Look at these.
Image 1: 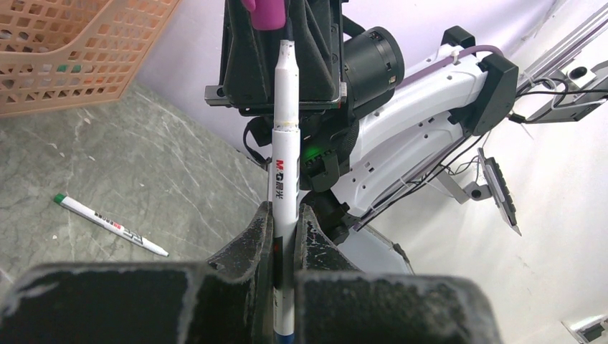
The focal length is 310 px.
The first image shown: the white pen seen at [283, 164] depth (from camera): 11.7 cm
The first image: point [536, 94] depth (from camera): 67.8 cm
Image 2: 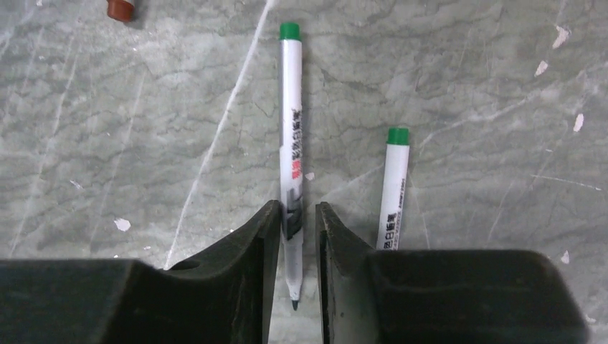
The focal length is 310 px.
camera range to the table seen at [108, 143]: 15.1 cm
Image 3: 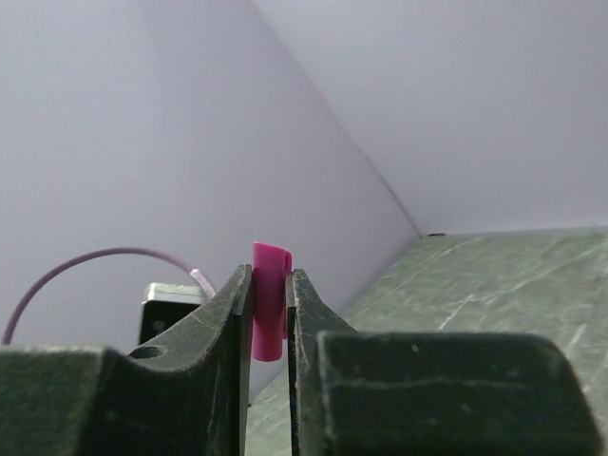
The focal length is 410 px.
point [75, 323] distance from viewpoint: 70.3 cm
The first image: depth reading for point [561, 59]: 66.2 cm
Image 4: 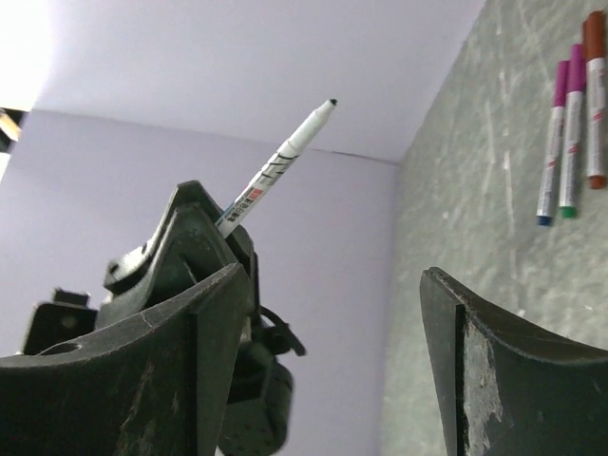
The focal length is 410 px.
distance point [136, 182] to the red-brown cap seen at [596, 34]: 90.5 cm
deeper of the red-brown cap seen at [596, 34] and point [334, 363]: Point [334, 363]
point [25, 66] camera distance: 89.5 cm
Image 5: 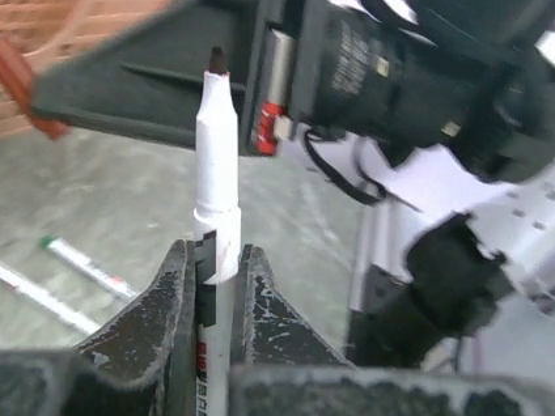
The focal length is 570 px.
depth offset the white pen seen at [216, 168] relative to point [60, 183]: -38.4 cm
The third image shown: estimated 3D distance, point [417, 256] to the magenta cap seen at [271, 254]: 76.9 cm
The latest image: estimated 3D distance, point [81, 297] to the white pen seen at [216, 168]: 34.9 cm
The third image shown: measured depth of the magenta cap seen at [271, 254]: 14.6 cm
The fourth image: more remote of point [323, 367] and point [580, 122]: Point [323, 367]
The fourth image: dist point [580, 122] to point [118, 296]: 35.8 cm
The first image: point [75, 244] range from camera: 30.4 cm
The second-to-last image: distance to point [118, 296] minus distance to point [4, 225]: -63.7 cm
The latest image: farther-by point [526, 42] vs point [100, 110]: 5.7 cm
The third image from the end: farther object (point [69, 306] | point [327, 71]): Point [327, 71]
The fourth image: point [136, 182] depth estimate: 96.7 cm
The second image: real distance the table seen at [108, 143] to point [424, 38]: 15.9 cm
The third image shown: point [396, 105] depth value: 75.8 cm
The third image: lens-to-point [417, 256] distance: 87.2 cm
